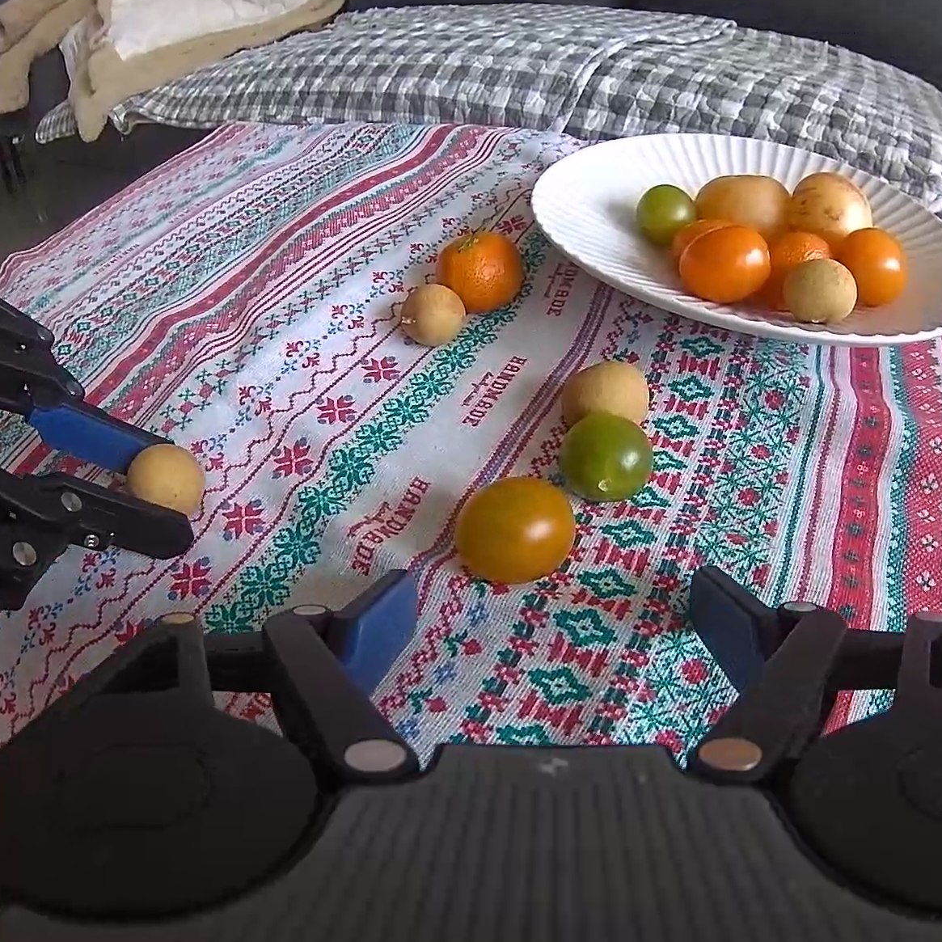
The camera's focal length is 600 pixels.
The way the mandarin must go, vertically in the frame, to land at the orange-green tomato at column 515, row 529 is down.
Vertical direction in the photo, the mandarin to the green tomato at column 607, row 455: down.
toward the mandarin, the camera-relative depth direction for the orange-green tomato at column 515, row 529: farther
